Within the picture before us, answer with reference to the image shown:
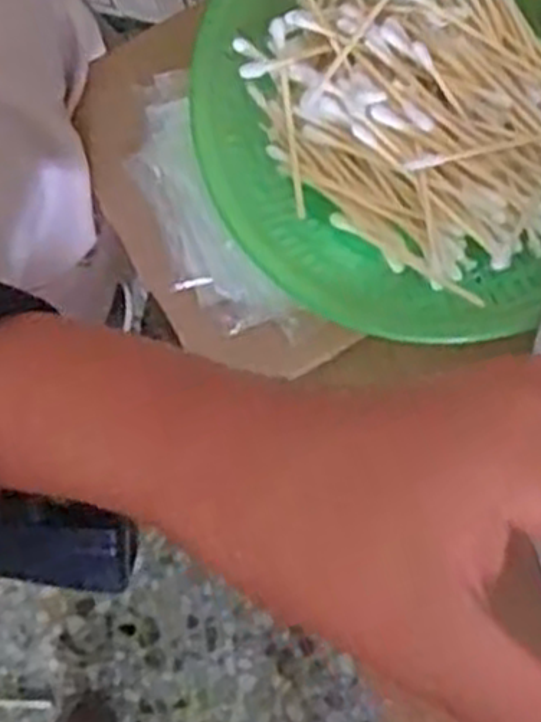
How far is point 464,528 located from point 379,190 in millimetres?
178

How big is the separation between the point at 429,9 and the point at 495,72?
32mm

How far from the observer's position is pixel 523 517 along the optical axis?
19.0 cm

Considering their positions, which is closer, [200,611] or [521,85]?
[521,85]

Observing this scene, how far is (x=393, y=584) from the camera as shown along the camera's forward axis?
204 mm

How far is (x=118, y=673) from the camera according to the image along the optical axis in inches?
30.72

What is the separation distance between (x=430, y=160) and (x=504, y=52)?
48mm

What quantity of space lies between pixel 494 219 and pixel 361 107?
0.193 ft

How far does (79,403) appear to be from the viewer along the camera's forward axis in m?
0.24

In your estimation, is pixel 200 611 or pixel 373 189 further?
pixel 200 611

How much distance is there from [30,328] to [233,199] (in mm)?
114

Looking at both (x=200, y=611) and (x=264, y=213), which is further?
(x=200, y=611)

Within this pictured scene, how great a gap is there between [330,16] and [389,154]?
0.176 ft

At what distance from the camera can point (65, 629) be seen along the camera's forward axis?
0.78 meters

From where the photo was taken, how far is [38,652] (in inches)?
30.78

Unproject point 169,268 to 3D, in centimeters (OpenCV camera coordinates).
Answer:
(-3.7, -3.4, 36.9)

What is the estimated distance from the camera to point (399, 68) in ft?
1.12

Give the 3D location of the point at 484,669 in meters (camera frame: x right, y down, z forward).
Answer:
(0.040, 0.056, 0.201)

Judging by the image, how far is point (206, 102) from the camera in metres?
0.34

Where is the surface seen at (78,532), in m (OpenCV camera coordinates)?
(-0.053, 0.046, 0.293)

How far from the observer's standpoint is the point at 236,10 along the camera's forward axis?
0.34 m
